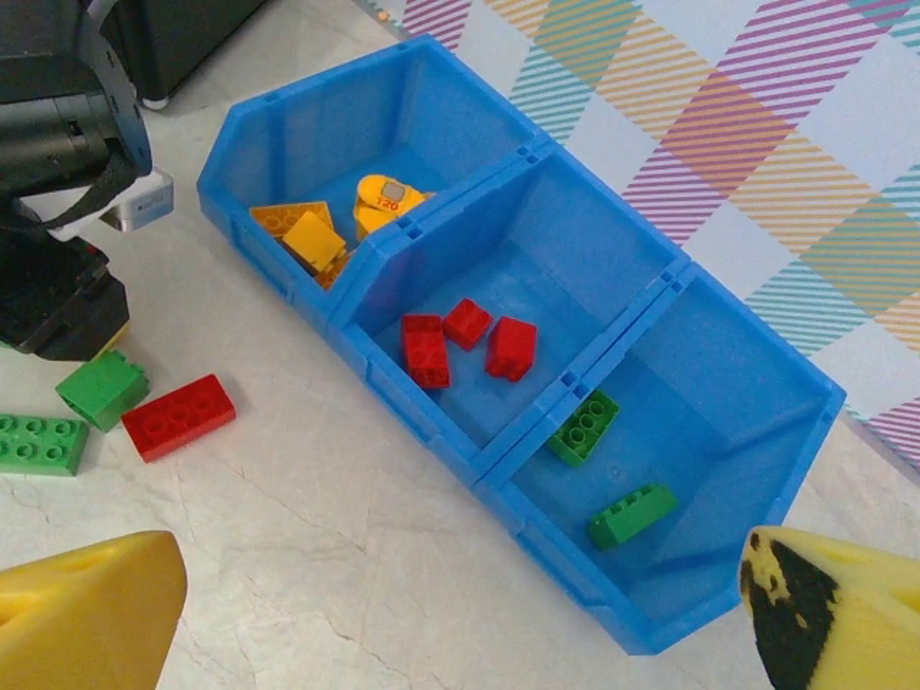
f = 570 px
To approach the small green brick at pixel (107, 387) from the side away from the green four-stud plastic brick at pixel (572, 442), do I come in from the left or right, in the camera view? left
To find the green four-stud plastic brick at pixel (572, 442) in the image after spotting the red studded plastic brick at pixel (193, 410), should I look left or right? right
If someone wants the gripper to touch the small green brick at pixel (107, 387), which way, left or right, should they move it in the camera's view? left
